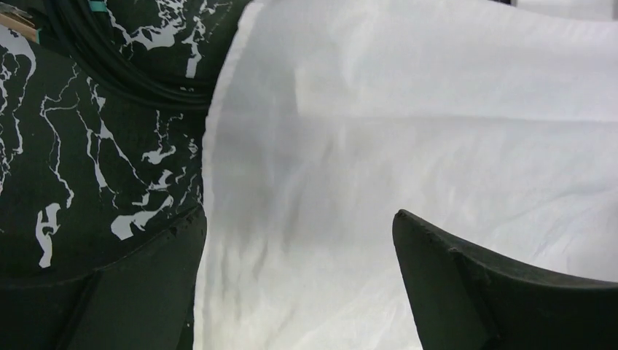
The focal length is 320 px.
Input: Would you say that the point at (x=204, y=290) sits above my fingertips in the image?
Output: no
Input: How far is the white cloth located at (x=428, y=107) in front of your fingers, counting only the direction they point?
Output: 11.2 cm
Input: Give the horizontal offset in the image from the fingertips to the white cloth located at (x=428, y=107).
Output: 9.7 cm to the right
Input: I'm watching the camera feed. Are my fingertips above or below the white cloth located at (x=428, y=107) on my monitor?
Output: below
